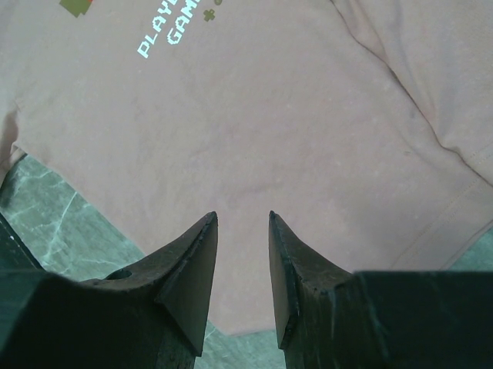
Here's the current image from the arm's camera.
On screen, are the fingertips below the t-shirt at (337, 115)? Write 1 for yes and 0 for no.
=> 1
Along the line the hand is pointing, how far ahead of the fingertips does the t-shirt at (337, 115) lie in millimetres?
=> 113
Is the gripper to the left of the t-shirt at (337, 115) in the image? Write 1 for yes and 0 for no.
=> 1
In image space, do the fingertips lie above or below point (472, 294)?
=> above
